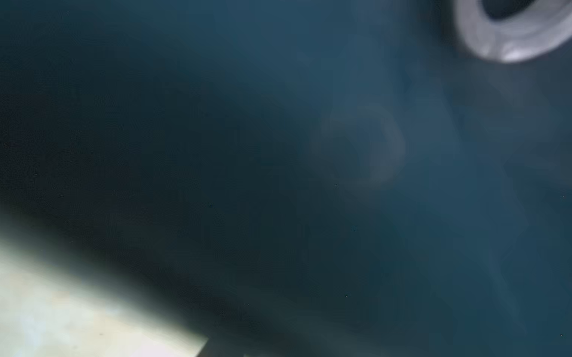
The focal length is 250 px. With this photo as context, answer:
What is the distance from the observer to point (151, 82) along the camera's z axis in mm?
65

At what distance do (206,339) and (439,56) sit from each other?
0.113 m

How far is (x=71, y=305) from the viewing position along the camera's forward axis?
10.2 centimetres

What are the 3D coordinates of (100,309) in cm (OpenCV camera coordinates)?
(-7.0, 4.6, 10.1)

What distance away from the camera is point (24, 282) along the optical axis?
99mm

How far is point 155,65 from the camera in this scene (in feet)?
0.207

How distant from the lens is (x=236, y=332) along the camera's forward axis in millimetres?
93

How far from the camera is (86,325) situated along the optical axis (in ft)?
0.349

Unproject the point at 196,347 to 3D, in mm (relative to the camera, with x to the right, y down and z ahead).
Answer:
(-35, 63, 103)

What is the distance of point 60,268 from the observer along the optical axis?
0.306ft

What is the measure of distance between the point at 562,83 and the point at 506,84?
0.012m

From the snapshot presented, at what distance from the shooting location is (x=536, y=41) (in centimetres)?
4.6

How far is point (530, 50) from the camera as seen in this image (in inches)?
1.83

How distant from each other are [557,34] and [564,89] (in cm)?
1.2

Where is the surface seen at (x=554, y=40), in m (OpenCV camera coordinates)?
(0.053, -0.025, 0.045)
